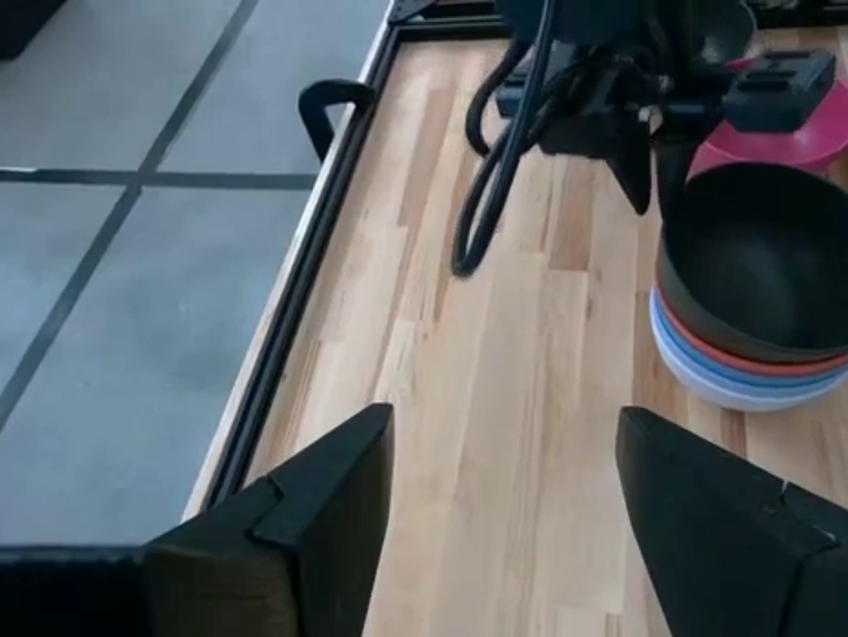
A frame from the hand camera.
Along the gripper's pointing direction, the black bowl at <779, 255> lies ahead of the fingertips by 34.3 cm.
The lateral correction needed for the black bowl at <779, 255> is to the right.
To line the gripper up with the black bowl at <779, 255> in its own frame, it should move 23.0 cm to the right and 4.2 cm down.
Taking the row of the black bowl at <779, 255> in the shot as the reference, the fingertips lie below it.
